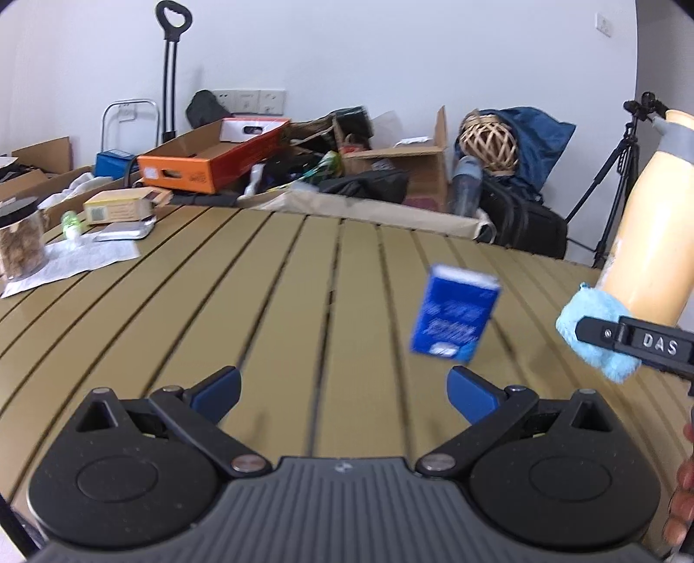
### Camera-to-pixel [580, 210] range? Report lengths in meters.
1.013 metres

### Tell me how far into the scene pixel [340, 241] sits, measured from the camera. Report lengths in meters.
0.457 metres

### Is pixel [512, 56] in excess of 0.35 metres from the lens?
yep

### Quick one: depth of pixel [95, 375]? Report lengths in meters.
0.187 metres

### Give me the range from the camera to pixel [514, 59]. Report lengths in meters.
0.803 metres

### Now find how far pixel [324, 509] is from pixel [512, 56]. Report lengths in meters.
1.277 metres

